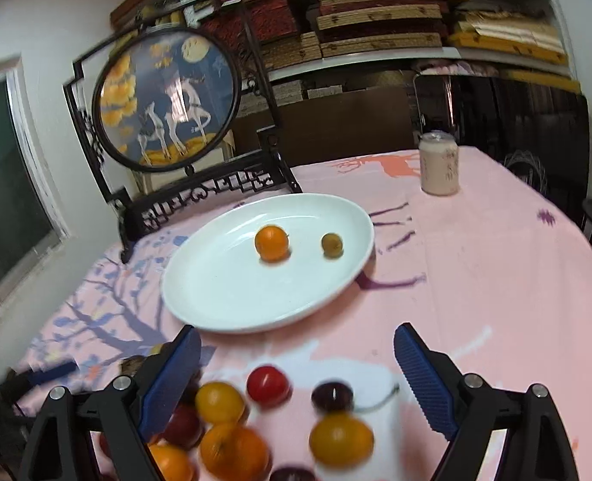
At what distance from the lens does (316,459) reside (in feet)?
0.38

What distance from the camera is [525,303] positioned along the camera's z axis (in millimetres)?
165

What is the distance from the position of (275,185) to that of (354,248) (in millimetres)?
310

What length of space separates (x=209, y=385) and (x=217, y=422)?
0.03m

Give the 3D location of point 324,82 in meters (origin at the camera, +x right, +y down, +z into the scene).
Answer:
(0.129, -0.731, 1.070)

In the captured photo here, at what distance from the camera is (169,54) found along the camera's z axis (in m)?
0.37

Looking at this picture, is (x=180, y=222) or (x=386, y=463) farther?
(x=180, y=222)

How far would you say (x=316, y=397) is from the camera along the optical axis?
149mm

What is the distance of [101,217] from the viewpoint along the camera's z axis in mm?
1168

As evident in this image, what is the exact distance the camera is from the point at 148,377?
0.230 feet

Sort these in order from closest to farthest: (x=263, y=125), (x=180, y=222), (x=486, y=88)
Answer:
(x=180, y=222)
(x=263, y=125)
(x=486, y=88)

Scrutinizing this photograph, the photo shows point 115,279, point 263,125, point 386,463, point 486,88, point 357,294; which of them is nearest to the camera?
point 386,463

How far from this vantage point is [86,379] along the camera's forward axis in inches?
8.40

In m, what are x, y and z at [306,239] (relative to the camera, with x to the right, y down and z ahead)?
(0.013, -0.001, 0.340)

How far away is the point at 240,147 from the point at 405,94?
0.79 meters

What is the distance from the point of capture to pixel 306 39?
900mm

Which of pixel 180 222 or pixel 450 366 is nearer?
pixel 450 366

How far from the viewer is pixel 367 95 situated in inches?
38.58

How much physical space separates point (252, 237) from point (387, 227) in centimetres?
18.6

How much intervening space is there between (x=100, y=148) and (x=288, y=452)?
59.2cm

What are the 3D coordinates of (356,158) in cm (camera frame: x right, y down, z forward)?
(14.2, -19.6, 60.0)

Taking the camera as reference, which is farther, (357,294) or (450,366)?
(357,294)

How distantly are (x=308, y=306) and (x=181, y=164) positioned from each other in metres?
0.42
